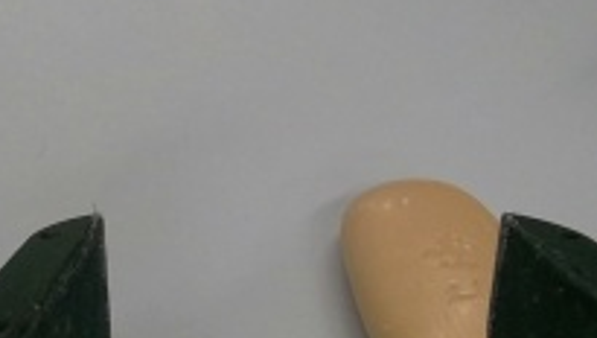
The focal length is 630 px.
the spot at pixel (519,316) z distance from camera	9.4 cm
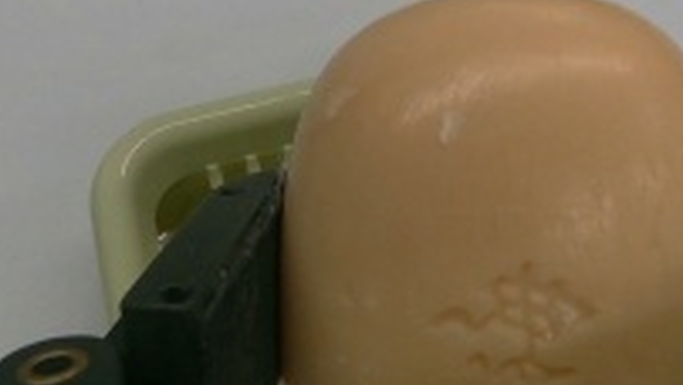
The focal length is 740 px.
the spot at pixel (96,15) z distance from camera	21.8 cm
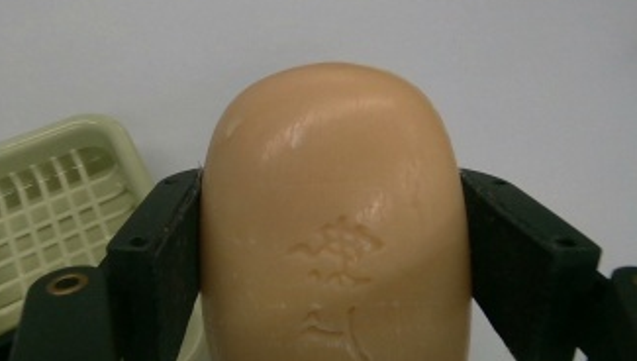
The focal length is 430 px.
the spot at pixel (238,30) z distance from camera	26.5 cm
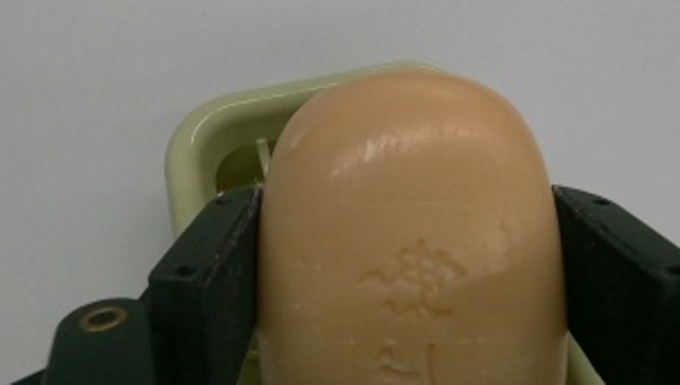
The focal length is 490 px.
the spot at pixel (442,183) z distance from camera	7.7 cm
